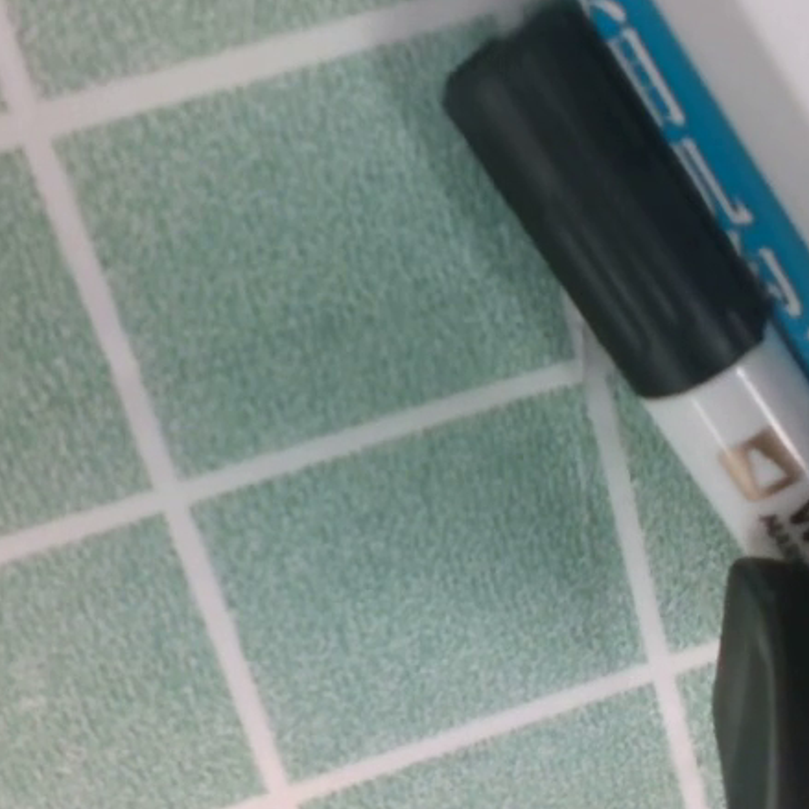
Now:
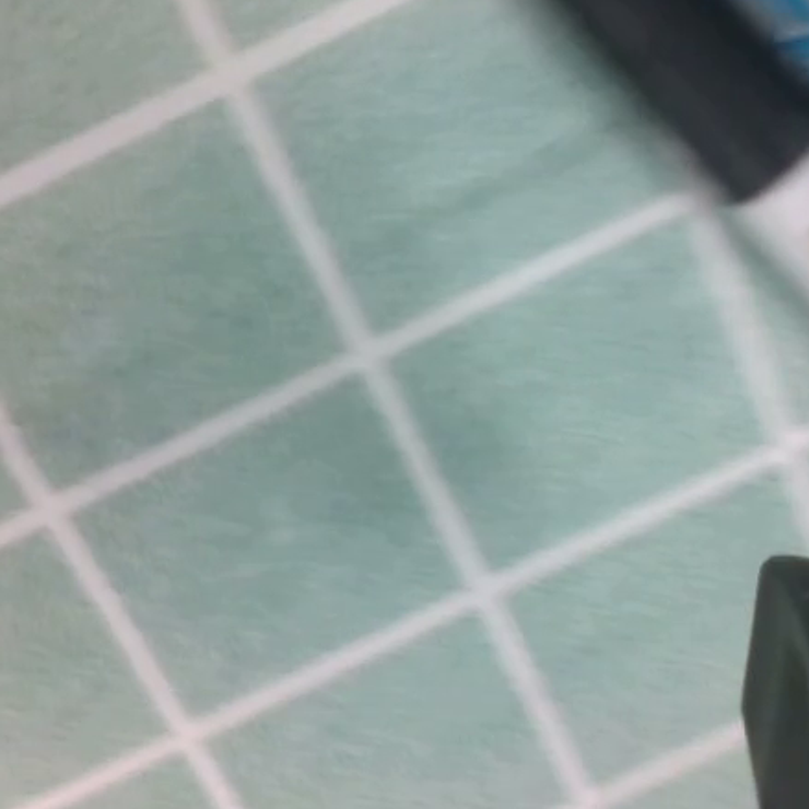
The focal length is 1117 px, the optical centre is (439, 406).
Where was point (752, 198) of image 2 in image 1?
[663, 397]
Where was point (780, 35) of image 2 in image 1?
[725, 217]
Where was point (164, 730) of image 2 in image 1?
out of view
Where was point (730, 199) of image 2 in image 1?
[631, 388]
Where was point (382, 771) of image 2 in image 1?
out of view
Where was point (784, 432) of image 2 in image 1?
[655, 651]
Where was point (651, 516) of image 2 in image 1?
[487, 732]
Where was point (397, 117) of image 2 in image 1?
[234, 221]
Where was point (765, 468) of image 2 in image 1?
[628, 690]
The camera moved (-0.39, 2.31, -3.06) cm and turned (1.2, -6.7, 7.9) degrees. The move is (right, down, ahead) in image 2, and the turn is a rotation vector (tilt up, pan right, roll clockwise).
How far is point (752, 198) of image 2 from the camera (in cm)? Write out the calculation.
In image 1: (663, 397)
Lens distortion: small
Corrected for the turn = (663, 397) rotated by (-1.2, 6.7, -7.9) degrees = (800, 380)
Shift in y = 380 - 198 = 182 px
Pixels from centre = 380 - 406 = -26 px
Depth = (focal length * move down - pixels from centre * move ahead) / shift = (1117 * 2.31 - (-26) * (-3.06)) / 182 = (2580.27 - 79.56) / 182 = 2500.71 / 182 = 13.7 cm
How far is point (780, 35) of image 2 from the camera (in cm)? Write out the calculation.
In image 1: (725, 217)
Lens distortion: small
Corrected for the turn = (725, 217) rotated by (-1.2, 6.7, -7.9) degrees = (839, 187)
Shift in y = 187 - 35 = 152 px
Pixels from centre = 187 - 406 = -219 px
Depth = (focal length * move down - pixels from centre * move ahead) / shift = (1117 * 2.31 - (-219) * (-3.06)) / 152 = (2580.27 - 670.14) / 152 = 1910.13 / 152 = 12.6 cm
